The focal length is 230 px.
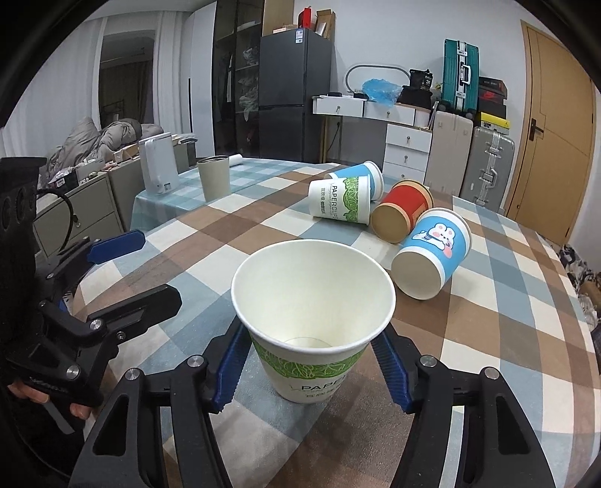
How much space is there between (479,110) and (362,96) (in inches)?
42.40

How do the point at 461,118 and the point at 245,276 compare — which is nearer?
the point at 245,276

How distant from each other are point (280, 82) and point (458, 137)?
1.846 metres

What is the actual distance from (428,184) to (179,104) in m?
4.194

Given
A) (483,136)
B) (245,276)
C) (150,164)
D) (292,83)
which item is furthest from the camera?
(292,83)

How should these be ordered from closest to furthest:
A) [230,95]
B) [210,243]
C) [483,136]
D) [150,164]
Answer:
1. [210,243]
2. [150,164]
3. [483,136]
4. [230,95]

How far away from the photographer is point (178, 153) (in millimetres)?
1052

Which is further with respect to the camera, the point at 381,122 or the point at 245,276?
the point at 381,122

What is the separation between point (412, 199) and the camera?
0.286 meters

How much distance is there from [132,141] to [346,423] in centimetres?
207.2

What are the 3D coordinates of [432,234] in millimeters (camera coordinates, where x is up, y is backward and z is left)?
(25, -204, -119)

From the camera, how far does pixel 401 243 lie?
28.7 centimetres

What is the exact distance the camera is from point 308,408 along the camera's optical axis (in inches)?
5.17

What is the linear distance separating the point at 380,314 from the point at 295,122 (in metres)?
2.480

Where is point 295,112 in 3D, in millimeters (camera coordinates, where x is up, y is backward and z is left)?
(1524, -2032, 158)

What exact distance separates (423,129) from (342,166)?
1.473m

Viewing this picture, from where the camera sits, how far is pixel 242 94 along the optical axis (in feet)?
8.257

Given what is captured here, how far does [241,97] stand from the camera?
2.558 metres

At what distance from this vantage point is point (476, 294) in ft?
0.732

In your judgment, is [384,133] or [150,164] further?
[384,133]

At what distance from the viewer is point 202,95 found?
2834 mm

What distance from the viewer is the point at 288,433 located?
11.6 cm

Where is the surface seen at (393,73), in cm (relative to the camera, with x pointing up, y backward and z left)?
(199.5, -174.3, -88.8)
